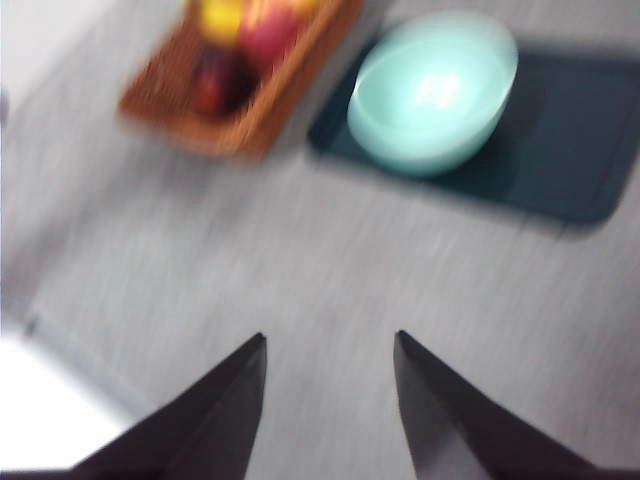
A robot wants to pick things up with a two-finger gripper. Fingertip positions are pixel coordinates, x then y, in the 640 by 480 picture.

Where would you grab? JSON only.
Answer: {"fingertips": [[441, 111], [528, 64]]}

